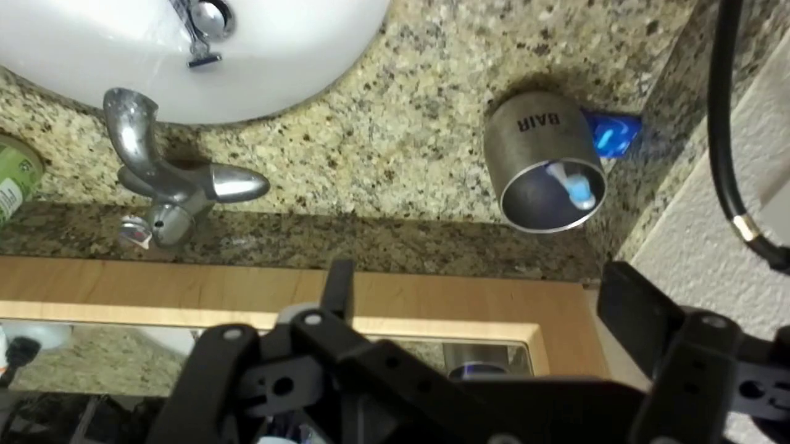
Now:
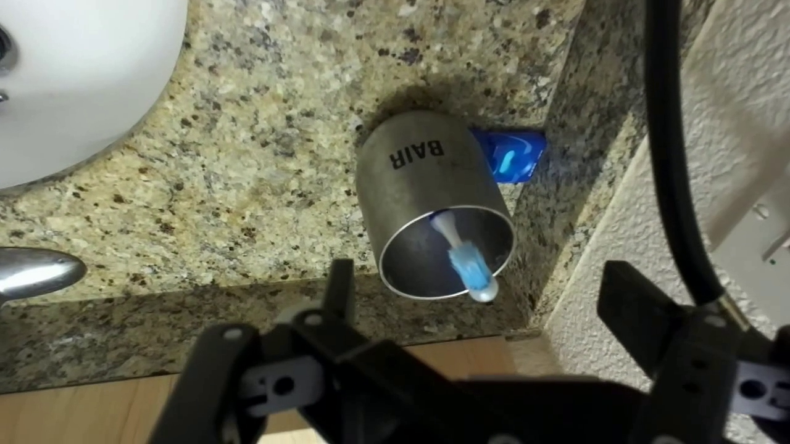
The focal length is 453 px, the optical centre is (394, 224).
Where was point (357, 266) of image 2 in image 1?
[464, 214]
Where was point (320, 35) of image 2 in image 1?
[476, 30]
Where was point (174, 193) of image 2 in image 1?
[345, 137]
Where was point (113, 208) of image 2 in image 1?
[301, 144]
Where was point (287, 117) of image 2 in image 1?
[439, 88]
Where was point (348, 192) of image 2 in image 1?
[471, 151]
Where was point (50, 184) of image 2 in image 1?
[264, 121]
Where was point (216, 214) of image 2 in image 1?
[369, 157]
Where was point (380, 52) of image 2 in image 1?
[518, 45]
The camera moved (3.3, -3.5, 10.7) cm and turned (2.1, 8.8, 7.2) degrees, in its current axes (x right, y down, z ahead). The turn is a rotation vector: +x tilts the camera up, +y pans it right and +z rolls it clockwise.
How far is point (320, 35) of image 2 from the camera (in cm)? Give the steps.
Same point in image 1: (476, 30)
Lens distortion: small
Corrected for the turn = (476, 30) rotated by (-2.1, -8.8, -7.2) degrees = (382, 47)
Parallax in x = 382 - 320 = 62 px
Pixels from centre = 382 - 394 = -12 px
Depth = (focal length × move right - pixels from centre × move ahead) / parallax = (453 × 3.3 - (-12) × 10.7) / 62 = (1494.9 - (-128.4)) / 62 = 1623.3 / 62 = 26.2 cm
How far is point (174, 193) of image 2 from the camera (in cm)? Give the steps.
Same point in image 1: (345, 137)
Lens distortion: small
Corrected for the turn = (345, 137) rotated by (-2.1, -8.8, -7.2) degrees = (264, 163)
Parallax in x = 264 - 174 = 90 px
Pixels from centre = 264 - 394 = -130 px
Depth = (focal length × move right - pixels from centre × move ahead) / parallax = (453 × 3.3 - (-130) × 10.7) / 90 = (1494.9 - (-1391)) / 90 = 2885.9 / 90 = 32.1 cm
